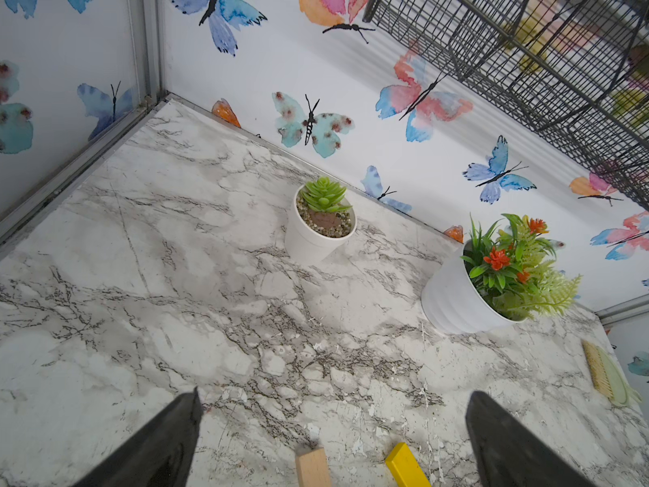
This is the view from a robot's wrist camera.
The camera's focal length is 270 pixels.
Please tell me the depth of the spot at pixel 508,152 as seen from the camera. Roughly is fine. 49 cm
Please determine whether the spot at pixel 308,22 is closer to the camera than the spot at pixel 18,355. no
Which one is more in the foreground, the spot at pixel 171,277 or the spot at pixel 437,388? the spot at pixel 171,277
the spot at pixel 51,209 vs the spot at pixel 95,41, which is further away the spot at pixel 95,41
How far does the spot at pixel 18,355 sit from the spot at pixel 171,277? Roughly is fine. 13 cm
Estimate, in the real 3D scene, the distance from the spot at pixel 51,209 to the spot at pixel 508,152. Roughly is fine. 68 cm
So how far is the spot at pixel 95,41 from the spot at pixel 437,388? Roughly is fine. 66 cm
